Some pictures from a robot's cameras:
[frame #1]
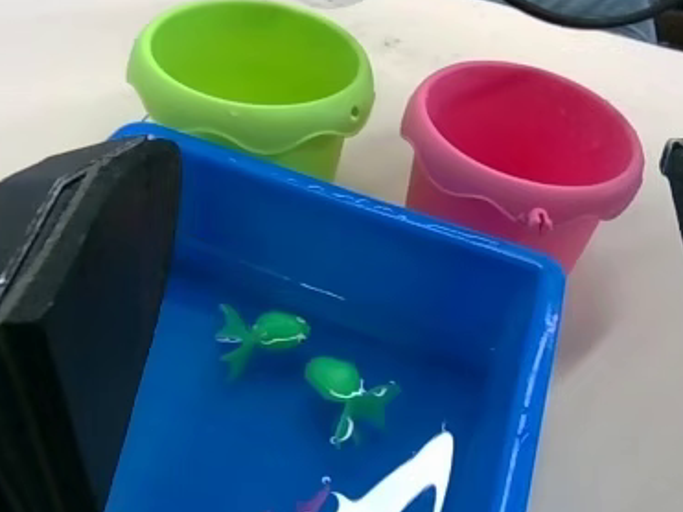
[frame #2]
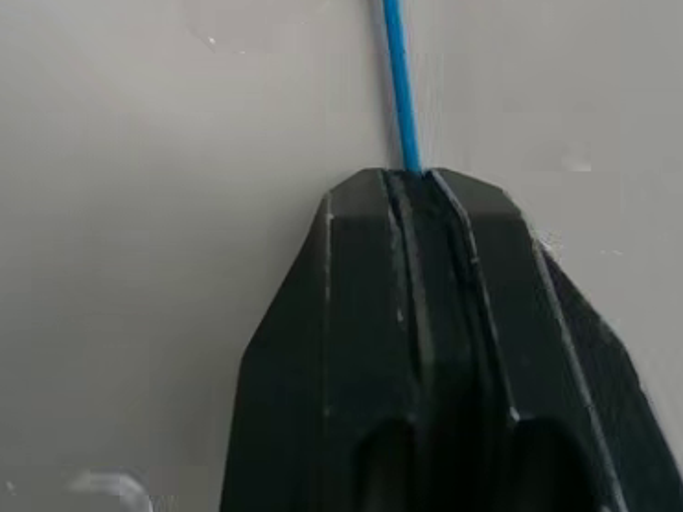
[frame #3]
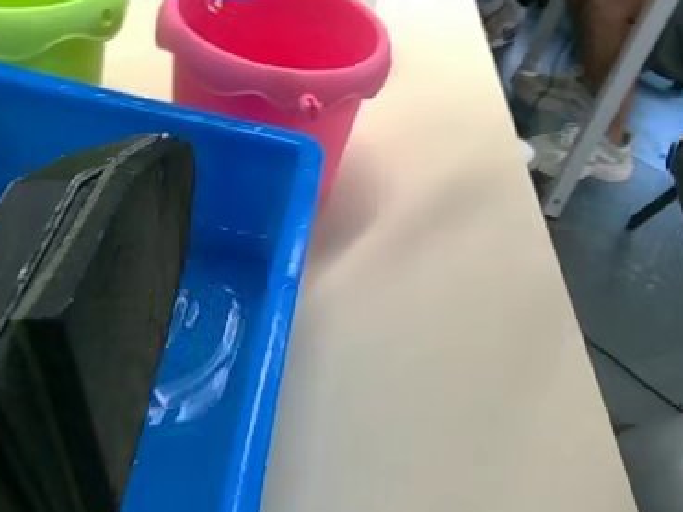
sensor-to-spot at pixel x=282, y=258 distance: 0.253 m
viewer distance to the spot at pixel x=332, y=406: 0.297 m
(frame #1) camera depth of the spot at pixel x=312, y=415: 0.290 m
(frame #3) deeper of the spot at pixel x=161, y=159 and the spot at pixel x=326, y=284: the spot at pixel x=326, y=284
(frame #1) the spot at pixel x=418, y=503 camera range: 0.267 m
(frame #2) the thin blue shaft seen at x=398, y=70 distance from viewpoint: 0.104 m
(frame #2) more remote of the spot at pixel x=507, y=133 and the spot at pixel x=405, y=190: the spot at pixel x=507, y=133
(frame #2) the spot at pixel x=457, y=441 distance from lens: 0.063 m
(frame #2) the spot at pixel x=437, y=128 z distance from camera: 0.107 m
